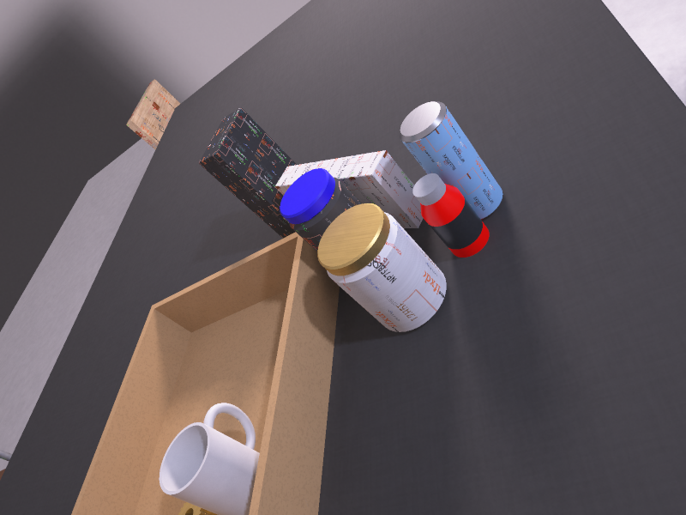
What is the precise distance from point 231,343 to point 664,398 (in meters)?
0.530

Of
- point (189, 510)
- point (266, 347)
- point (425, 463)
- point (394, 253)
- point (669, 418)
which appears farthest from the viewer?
point (266, 347)

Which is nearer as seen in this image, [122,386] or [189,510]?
[189,510]

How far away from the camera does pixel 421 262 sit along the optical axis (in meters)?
0.517

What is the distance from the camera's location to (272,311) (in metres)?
0.723

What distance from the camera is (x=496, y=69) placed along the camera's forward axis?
0.737 metres

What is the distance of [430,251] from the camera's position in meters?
0.602

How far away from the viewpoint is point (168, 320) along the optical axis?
0.799 metres

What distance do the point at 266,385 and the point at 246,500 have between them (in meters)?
0.157

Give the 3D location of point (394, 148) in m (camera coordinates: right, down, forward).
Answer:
(0.075, -0.159, 0.780)

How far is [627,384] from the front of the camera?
38.8 cm

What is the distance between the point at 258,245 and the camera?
2.839 ft

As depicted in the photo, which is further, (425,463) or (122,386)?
(122,386)

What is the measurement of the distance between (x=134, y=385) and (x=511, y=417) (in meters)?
0.505

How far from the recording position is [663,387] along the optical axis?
0.372 meters

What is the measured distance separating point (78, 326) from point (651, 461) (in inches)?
44.14

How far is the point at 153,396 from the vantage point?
0.730 m

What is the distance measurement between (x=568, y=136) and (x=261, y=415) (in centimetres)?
45.9

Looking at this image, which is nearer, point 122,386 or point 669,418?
point 669,418

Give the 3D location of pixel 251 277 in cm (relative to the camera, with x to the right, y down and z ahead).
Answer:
(-12.3, 2.7, 71.7)

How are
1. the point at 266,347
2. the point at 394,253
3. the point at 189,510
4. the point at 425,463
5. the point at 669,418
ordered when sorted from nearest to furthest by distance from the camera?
the point at 669,418
the point at 425,463
the point at 394,253
the point at 189,510
the point at 266,347

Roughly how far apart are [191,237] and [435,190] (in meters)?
0.673

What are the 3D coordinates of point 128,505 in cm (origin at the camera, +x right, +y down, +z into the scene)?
(-26.0, 30.1, 64.6)
